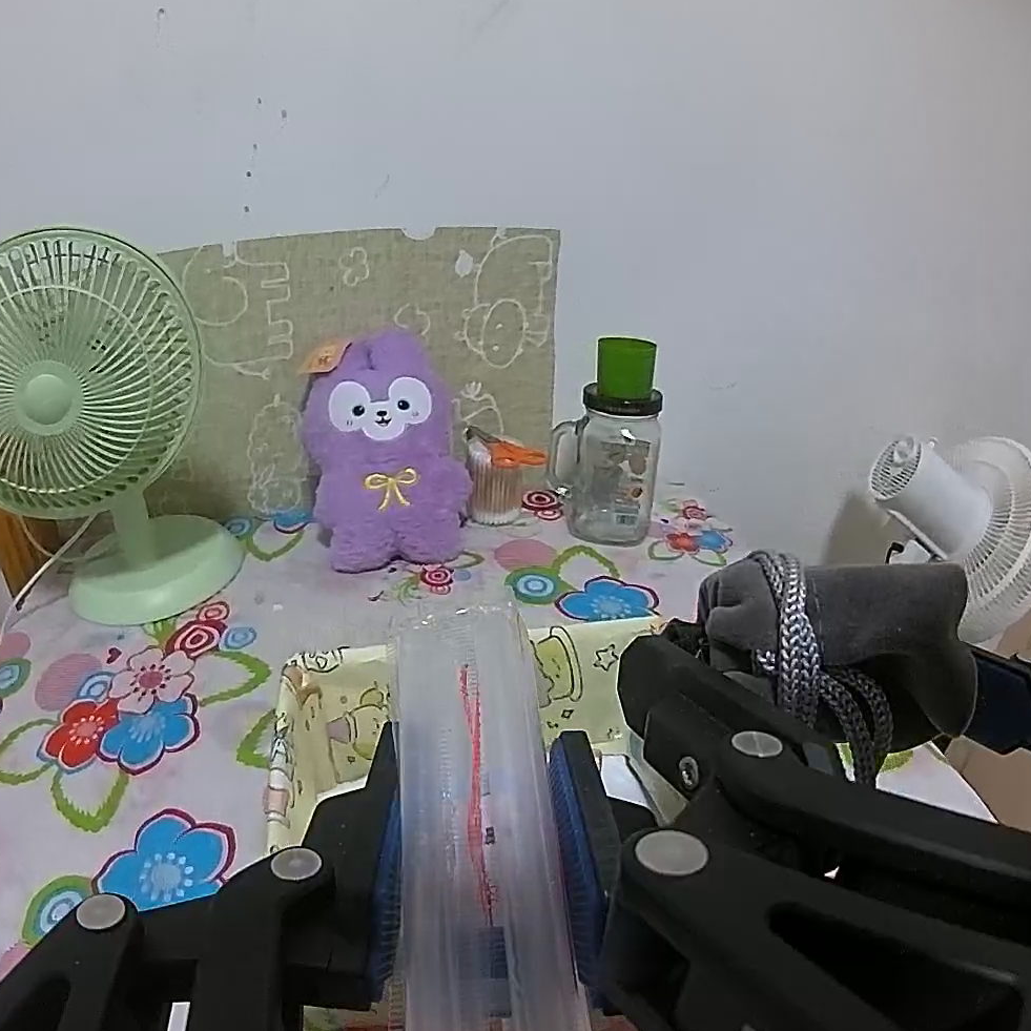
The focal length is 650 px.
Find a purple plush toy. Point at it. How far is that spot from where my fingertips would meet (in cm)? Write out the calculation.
Where the fingertips would meet: pixel (477, 745), depth ≈ 13.1 cm
Purple plush toy: pixel (393, 494), depth ≈ 53.4 cm
Ahead = object depth - fingertip depth = 53.4 - 13.1 = 40.3 cm
Right of the fingertips ≈ -7.1 cm
Down from the fingertips ≈ -10.3 cm
Total distance = sqrt(ahead^2 + right^2 + down^2) = sqrt(40.3^2 + (-7.1)^2 + (-10.3)^2) = 42.2 cm
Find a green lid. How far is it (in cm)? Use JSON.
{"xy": [620, 362], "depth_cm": 51.8}
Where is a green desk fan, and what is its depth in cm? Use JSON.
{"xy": [60, 352], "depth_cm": 33.3}
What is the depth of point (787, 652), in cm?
9.8
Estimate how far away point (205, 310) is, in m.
0.54
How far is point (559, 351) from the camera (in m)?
0.64
